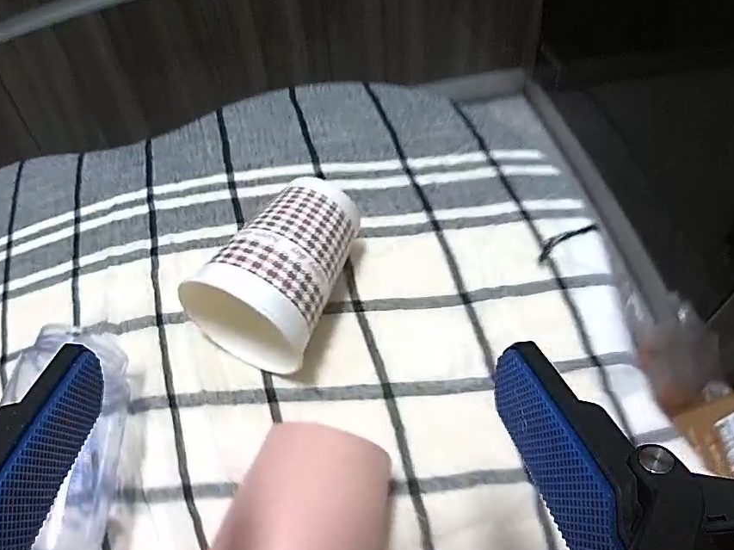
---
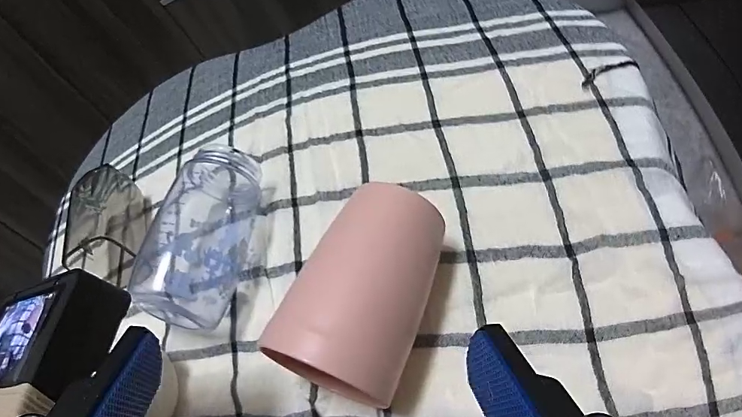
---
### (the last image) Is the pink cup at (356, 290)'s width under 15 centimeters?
yes

